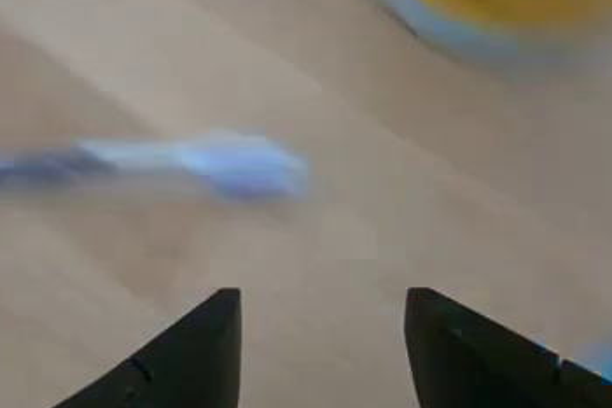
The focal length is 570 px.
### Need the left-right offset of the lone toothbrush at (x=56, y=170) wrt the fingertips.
Left 8.6 centimeters.

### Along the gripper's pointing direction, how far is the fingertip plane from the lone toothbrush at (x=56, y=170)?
Around 9.6 centimeters.

